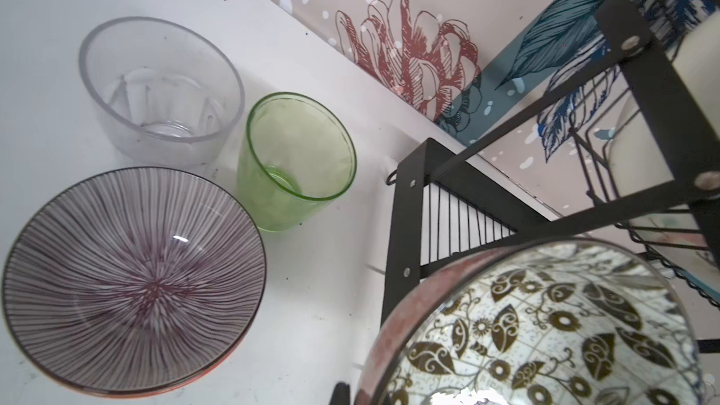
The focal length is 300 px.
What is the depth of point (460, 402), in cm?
13.0
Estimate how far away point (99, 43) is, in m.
0.17
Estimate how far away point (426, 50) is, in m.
0.44
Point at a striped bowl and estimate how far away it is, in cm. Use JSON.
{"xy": [130, 281], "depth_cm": 18.4}
